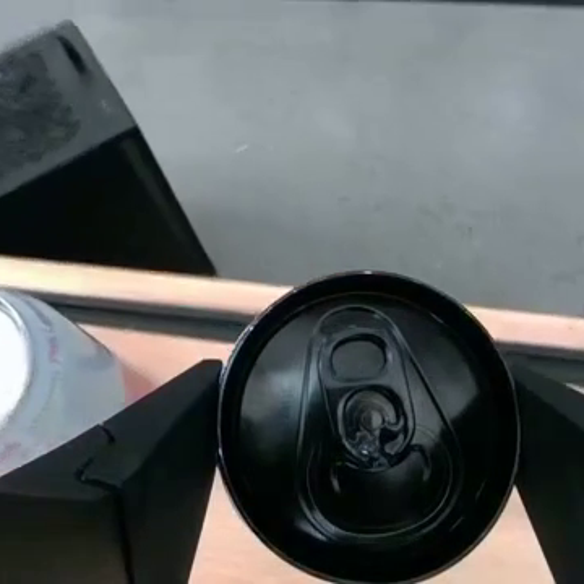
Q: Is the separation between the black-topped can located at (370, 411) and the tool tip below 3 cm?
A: Yes.
